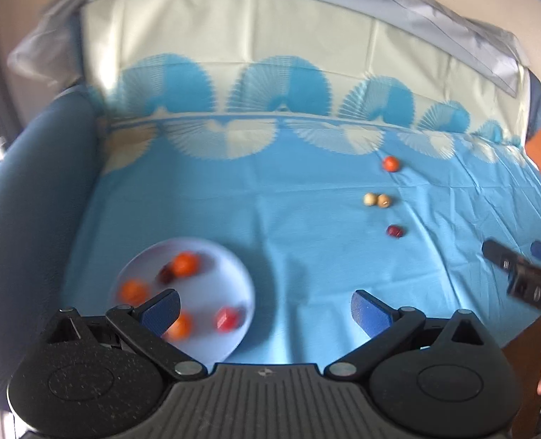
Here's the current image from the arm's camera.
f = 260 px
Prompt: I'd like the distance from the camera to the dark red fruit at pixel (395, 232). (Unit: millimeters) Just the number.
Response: 429

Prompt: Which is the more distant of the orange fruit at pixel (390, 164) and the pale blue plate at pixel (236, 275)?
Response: orange fruit

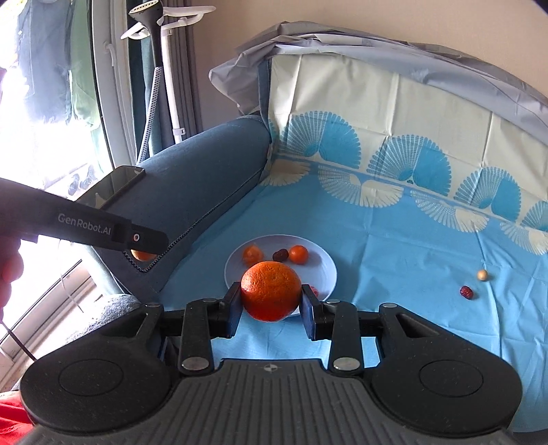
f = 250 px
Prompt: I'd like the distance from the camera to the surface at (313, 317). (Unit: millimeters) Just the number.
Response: 97

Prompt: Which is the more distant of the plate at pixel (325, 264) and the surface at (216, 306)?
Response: plate at pixel (325, 264)

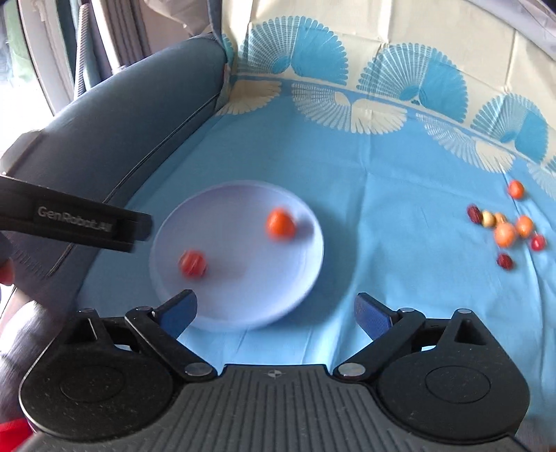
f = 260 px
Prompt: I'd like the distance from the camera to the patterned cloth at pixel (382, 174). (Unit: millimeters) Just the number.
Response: 381

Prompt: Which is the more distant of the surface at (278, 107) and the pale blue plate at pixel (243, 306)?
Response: surface at (278, 107)

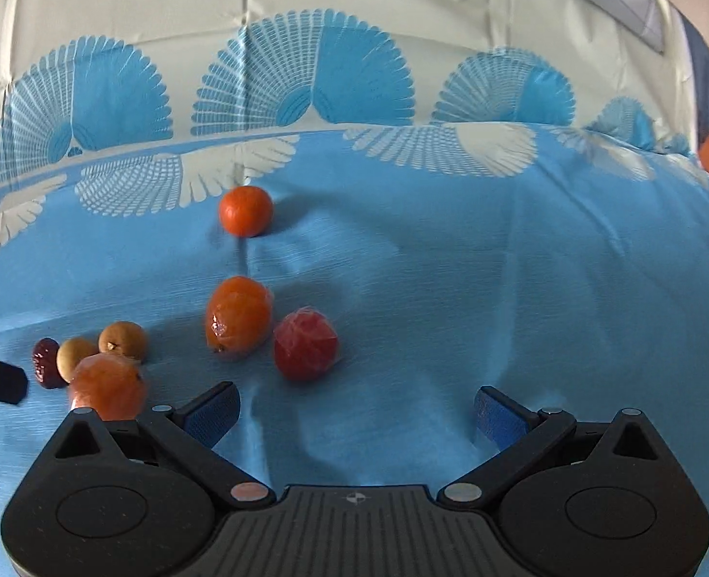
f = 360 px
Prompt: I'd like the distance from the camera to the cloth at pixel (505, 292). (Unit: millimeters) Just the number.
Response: 201

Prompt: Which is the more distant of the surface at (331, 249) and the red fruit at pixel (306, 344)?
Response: surface at (331, 249)

